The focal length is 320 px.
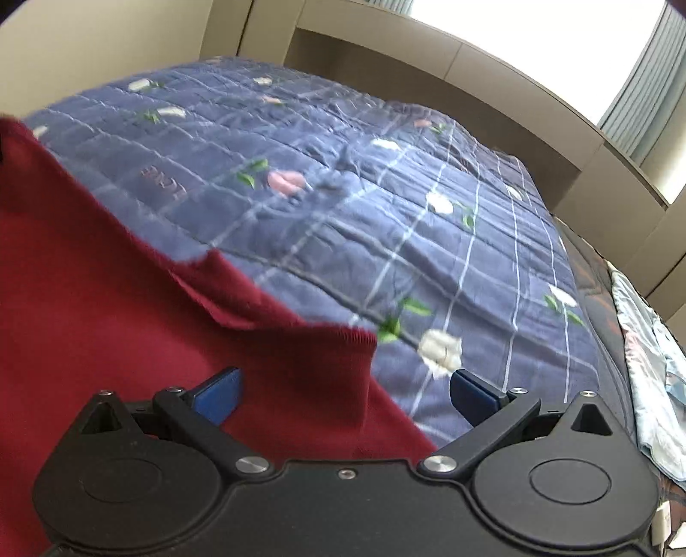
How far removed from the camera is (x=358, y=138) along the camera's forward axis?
1.631 feet

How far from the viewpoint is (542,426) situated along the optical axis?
78 millimetres

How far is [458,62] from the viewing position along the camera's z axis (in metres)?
0.947

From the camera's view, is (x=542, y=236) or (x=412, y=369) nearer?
(x=412, y=369)

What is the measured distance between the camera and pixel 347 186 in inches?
13.89

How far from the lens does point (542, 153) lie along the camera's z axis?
1.228 m

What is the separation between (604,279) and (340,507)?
87.6 centimetres

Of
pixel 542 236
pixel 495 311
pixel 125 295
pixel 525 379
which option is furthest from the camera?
pixel 542 236

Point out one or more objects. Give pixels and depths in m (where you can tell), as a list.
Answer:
- quilt (386,214): 0.328 m
- ledge (472,73): 0.956 m
- light patterned cloth (652,364)

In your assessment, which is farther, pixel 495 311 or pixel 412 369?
pixel 495 311

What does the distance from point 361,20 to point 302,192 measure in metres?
1.200

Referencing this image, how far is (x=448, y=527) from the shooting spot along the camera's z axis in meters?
0.040

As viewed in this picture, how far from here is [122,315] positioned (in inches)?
5.74

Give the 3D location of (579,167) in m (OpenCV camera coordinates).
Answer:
(0.949, -0.527, 0.985)

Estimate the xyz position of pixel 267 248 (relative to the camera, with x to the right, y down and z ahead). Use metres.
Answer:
(-0.063, -0.037, 0.245)

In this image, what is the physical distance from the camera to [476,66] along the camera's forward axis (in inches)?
36.61

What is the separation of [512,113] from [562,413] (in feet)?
4.319

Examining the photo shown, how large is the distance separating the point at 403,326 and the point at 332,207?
136 millimetres
